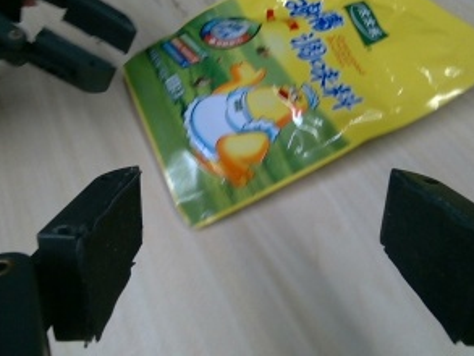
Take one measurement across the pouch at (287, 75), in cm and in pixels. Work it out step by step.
True size ≈ 20.6 cm
Endpoints: (153, 144), (433, 2)
Apparent size = sqrt((433 - 153)^2 + (144 - 2)^2) = 314 px
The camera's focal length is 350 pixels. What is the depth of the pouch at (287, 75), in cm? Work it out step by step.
Distance = focal length * true size / apparent size = 350 * 20.6 / 314 = 23.0 cm
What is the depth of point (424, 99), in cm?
20.2
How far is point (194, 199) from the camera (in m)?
0.196
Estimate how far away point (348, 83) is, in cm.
20.9
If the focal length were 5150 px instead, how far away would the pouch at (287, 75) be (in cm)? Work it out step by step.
Distance = focal length * true size / apparent size = 5150 * 20.6 / 314 = 337.9 cm
